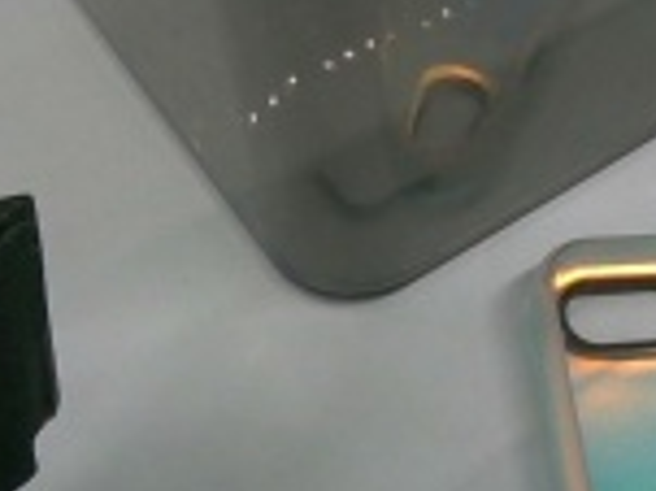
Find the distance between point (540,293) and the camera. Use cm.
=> 18.9 cm
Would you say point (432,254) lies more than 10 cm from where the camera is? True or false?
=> true
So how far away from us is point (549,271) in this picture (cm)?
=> 19.2 cm
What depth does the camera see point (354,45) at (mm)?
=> 133 mm
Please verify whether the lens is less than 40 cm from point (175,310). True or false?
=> true
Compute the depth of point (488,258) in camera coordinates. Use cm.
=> 19.5 cm
